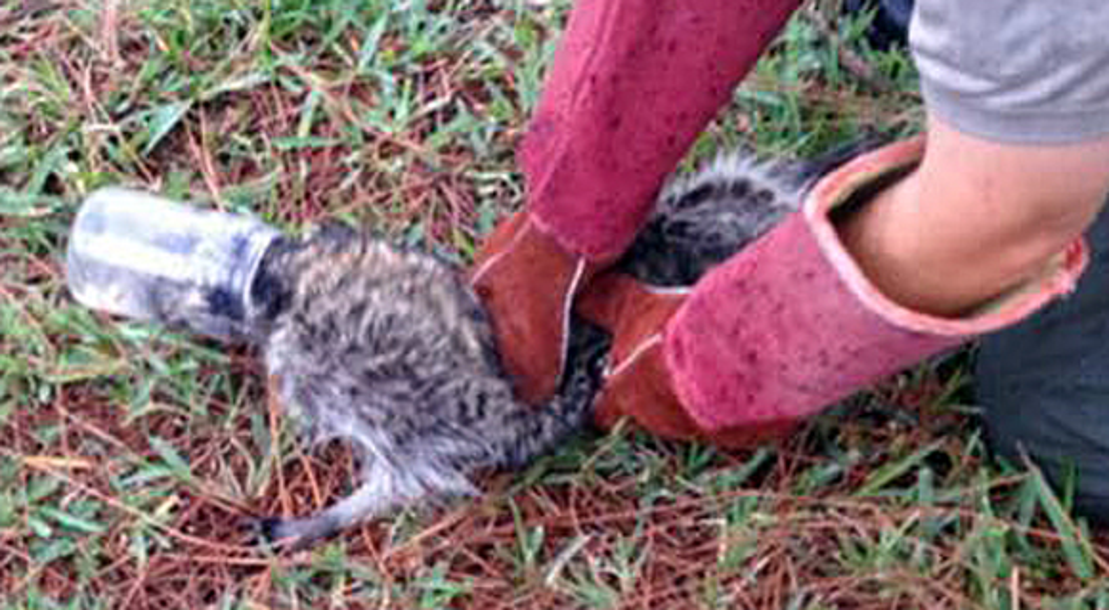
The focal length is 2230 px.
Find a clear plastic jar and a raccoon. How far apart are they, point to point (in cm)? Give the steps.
Clear plastic jar: pixel (165, 261), depth ≈ 151.2 cm
Raccoon: pixel (442, 352), depth ≈ 142.8 cm
Difference in the image plane ≈ 20.2 cm
Depth difference = 151.2 - 142.8 = 8.4 cm
Straight-line distance = sqrt(difference in the image plane^2 + depth difference^2) = sqrt(20.2^2 + 8.4^2) = 21.9 cm
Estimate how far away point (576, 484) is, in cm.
148.5
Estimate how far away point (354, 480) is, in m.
1.499
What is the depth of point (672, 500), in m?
1.481
